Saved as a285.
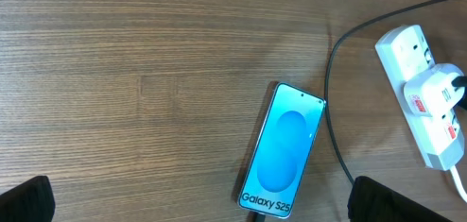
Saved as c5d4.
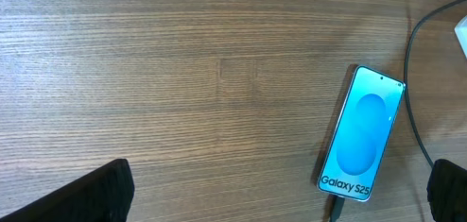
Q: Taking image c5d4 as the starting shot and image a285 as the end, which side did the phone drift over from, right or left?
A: Right.
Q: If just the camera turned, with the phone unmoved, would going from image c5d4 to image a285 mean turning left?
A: No.
